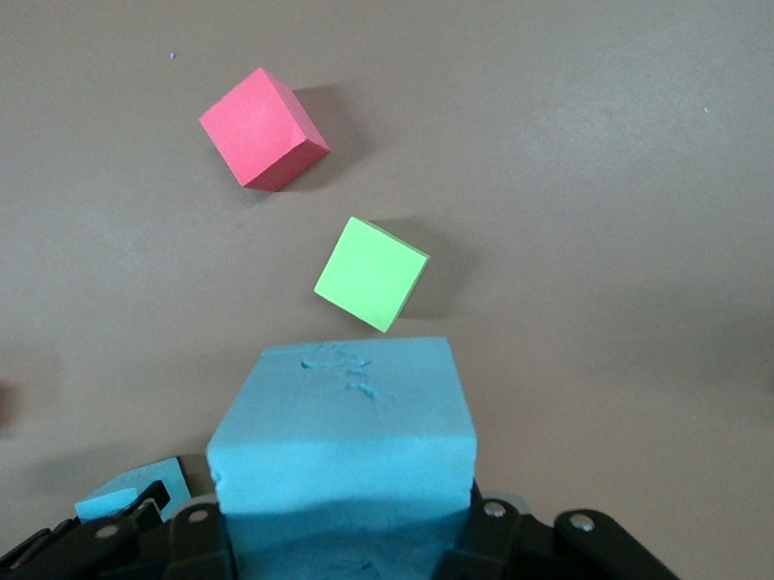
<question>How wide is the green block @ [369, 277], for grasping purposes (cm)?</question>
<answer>around 6.0 cm</answer>
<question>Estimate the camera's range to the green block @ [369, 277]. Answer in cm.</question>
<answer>around 32.7 cm</answer>
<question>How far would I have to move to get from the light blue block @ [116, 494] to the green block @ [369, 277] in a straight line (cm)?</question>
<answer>around 28.2 cm</answer>
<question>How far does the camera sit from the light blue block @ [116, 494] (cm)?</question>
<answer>around 38.3 cm</answer>
